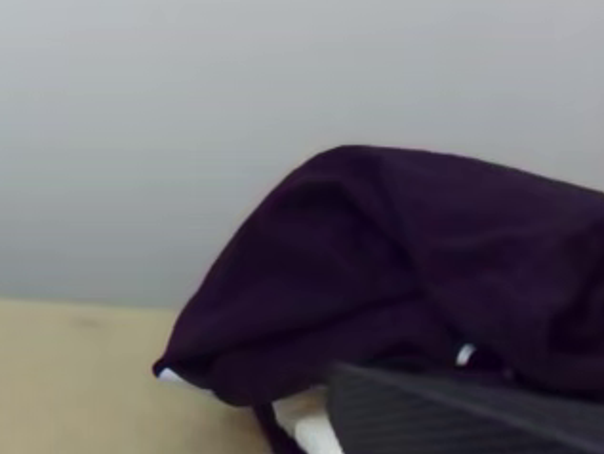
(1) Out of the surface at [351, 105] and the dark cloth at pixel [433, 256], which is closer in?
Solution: the dark cloth at pixel [433, 256]
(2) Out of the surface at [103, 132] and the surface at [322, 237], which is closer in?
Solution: the surface at [322, 237]
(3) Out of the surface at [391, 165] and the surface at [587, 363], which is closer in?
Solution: the surface at [587, 363]
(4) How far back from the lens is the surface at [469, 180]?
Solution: about 30.3 cm
